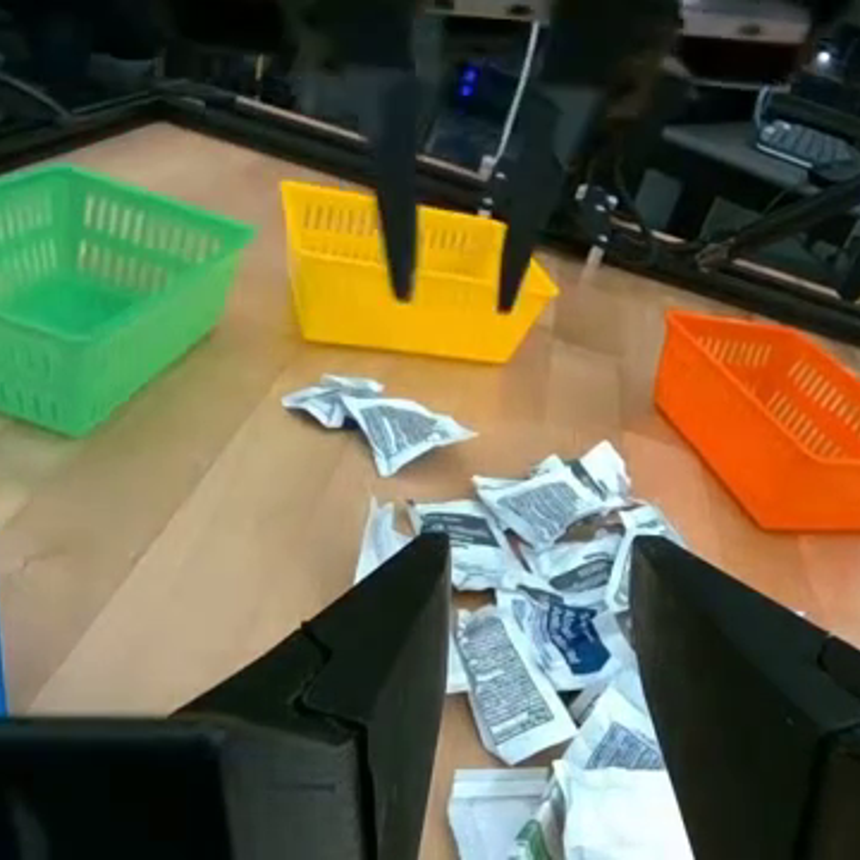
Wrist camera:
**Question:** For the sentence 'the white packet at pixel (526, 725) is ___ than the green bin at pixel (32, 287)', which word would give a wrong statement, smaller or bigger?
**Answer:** bigger

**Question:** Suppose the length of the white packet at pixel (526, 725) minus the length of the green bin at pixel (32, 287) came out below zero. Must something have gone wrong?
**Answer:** no

